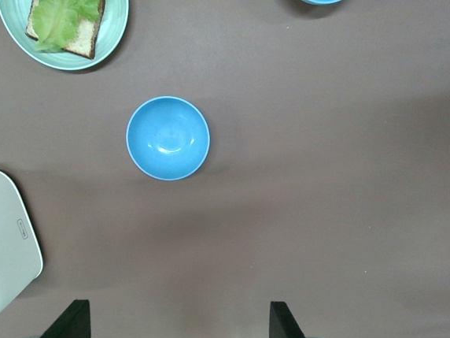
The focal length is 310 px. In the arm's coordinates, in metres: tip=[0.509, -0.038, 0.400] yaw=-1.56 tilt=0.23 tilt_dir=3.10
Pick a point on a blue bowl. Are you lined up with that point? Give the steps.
Blue bowl: pixel (167, 130)
Where the gripper would land: (196, 163)
Offset right in the picture ≈ -0.047 m
Offset up in the picture ≈ 0.052 m
Picture right, in the arm's axes = (cos(yaw), sin(yaw)) = (cos(-1.56), sin(-1.56)) = (0.011, -1.000)
Picture up, in the arm's axes = (-sin(yaw), cos(yaw)) = (1.000, 0.011)
Move = offset right × picture right + offset up × picture up = -0.047 × (0.011, -1.000) + 0.052 × (1.000, 0.011) = (0.051, 0.048) m
Goal = tip + move = (0.509, -0.038) + (0.051, 0.048) = (0.560, 0.010) m
Distance to move = √(0.051² + 0.048²) = 0.070 m
Lined up (within 0.02 m)? 0.070 ≥ 0.02, so no
